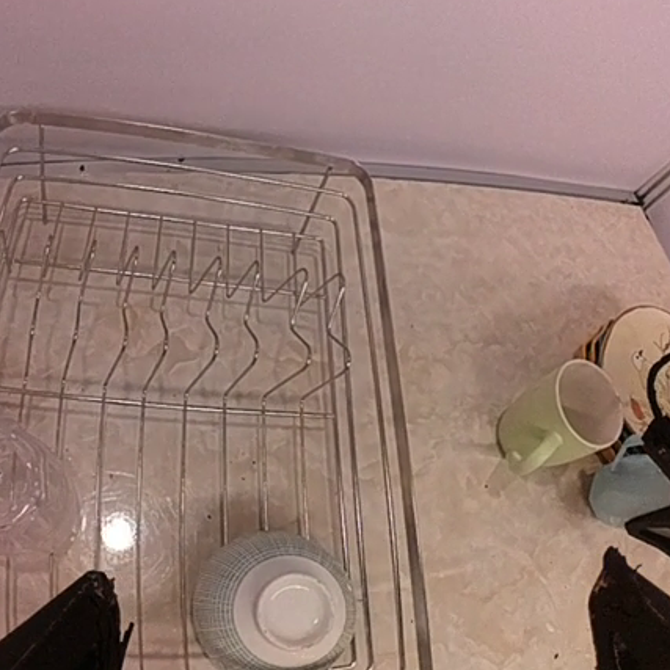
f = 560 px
the rack at column 165, row 303 depth value: 448 millimeters
lateral correction for the rack at column 165, row 303: Left
Euclidean distance to the light green mug at column 556, row 405 from fingertips: 368 millimeters
